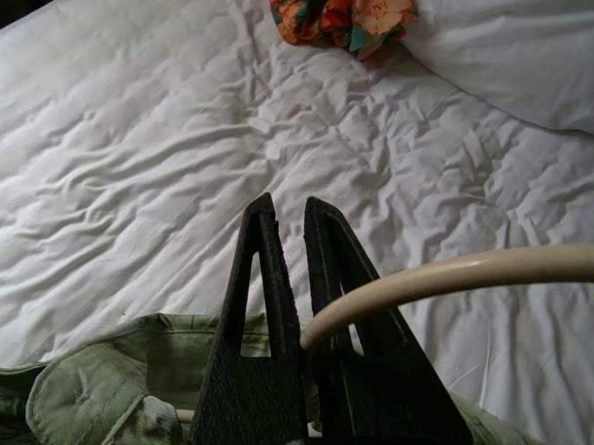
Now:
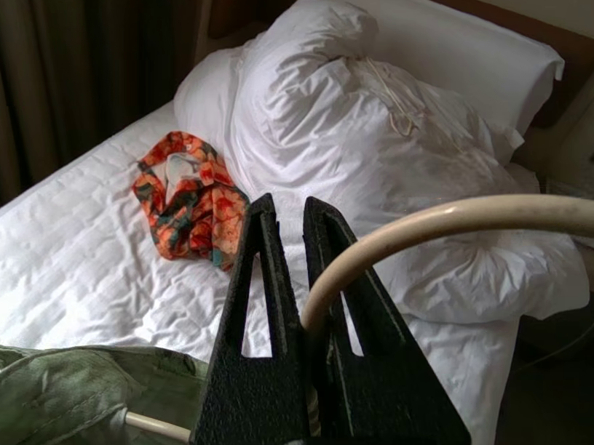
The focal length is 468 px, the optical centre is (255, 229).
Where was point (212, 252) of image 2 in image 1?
[350, 34]
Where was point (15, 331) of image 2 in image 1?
[112, 106]
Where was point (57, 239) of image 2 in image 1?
[160, 11]
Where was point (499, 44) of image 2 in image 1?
out of view
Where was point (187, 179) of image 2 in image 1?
out of view
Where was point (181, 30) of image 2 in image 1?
out of view
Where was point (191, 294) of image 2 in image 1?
[318, 86]
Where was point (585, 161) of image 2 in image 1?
out of view
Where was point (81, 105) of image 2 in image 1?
out of view
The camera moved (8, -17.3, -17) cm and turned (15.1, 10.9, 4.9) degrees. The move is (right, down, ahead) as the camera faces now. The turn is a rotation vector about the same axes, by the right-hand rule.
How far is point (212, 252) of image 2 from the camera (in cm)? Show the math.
Match in image 1: (350, 34)
Lens distortion: small
Corrected for the turn = (350, 34) rotated by (-15.1, -10.9, -4.9) degrees = (245, 166)
Shift in y = 166 − 252 = -86 px
Pixels from centre = 166 − 229 = -63 px
Depth = (focal length × move down − pixels from centre × move ahead) ÷ shift = (468 × (-17.3) − (-63) × (-17)) ÷ (-86) = (-8096.4 − 1071) ÷ (-86) = -9167.4 ÷ (-86) = 106.6 cm
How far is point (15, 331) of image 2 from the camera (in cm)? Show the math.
Match in image 1: (112, 106)
Lens distortion: small
Corrected for the turn = (112, 106) rotated by (-15.1, -10.9, -4.9) degrees = (8, 245)
Shift in y = 245 − 331 = -86 px
Pixels from centre = 245 − 229 = 16 px
Depth = (focal length × move down − pixels from centre × move ahead) ÷ shift = (468 × (-17.3) − 16 × (-17)) ÷ (-86) = (-8096.4 − (-272)) ÷ (-86) = -7824.4 ÷ (-86) = 91.0 cm
